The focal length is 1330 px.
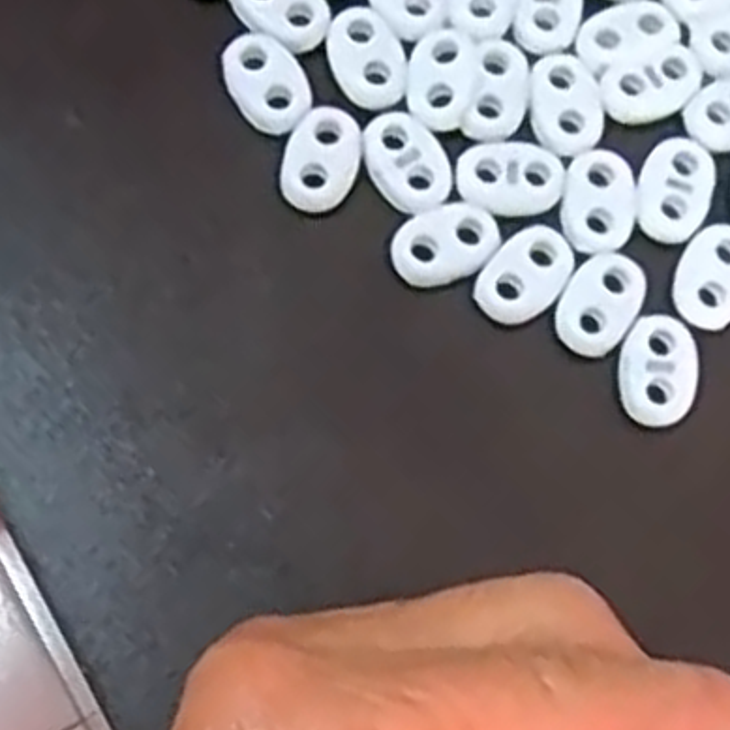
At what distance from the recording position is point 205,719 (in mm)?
179

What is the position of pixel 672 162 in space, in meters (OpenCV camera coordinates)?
(0.064, -0.042, 0.282)

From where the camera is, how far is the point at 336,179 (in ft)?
0.904

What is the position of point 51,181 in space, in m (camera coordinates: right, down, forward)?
(-0.064, -0.038, 0.272)

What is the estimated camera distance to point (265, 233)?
0.898 ft

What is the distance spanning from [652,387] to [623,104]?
6.2 centimetres

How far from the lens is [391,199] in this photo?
0.903 feet

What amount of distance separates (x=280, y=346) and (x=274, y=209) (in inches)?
1.15

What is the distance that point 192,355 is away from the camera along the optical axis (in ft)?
0.872

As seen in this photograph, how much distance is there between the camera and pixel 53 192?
272 millimetres

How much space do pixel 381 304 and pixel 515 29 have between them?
6.7 cm

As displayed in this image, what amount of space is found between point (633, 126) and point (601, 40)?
0.020 meters

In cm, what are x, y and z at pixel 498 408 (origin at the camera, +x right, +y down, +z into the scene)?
(2.7, 0.9, 27.1)

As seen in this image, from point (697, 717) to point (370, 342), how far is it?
110 mm

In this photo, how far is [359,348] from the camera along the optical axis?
10.66 inches

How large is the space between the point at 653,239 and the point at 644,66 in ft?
0.127

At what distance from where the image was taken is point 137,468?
260mm

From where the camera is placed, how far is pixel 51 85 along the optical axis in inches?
10.88
